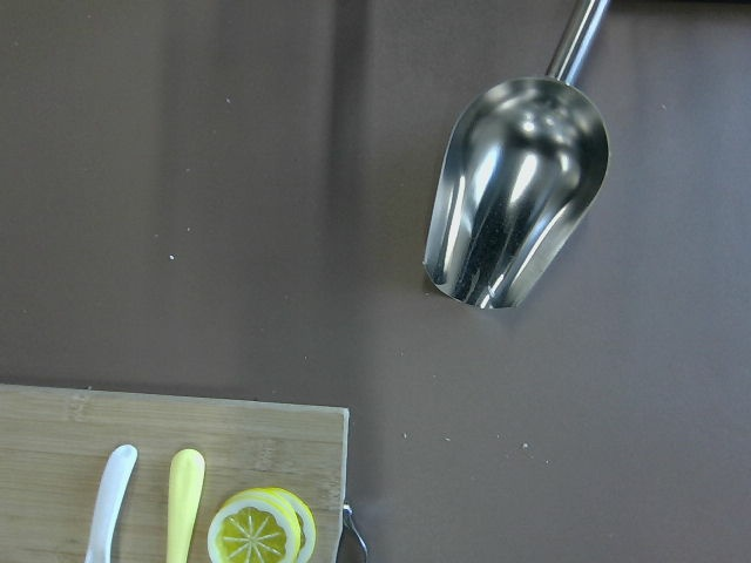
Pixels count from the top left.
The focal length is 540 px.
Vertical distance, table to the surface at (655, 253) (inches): 0.0
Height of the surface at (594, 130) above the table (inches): 1.7
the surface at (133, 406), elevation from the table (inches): 0.6
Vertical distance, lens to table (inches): 14.8
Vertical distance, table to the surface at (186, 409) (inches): 0.6
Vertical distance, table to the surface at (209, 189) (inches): 0.0
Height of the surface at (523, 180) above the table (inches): 1.0
